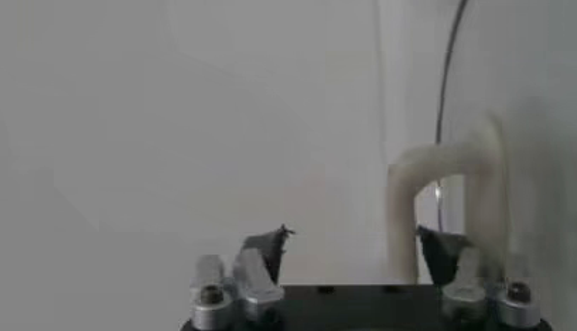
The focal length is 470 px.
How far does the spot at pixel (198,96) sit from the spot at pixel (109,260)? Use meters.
0.209 meters

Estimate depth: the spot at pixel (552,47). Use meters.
0.174 meters

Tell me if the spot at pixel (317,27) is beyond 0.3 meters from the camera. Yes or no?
Yes

